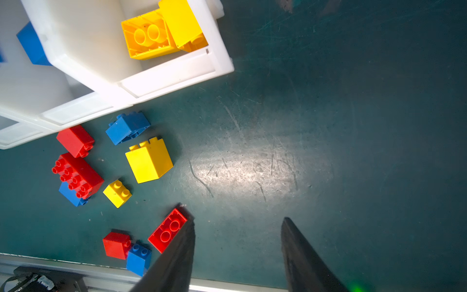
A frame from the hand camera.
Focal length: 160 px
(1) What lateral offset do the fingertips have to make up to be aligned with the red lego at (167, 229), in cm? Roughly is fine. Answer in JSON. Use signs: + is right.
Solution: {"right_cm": -9}
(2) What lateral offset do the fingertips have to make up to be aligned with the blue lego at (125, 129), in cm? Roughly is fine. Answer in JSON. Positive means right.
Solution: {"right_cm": -12}
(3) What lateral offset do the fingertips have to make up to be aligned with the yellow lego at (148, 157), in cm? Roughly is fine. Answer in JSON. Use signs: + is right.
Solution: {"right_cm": -10}
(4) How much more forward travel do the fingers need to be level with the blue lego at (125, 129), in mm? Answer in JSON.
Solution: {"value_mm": 110}
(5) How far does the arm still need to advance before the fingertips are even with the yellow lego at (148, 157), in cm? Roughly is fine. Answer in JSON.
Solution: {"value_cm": 10}
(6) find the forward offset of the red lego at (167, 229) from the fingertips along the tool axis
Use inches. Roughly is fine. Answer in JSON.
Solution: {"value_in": 4}
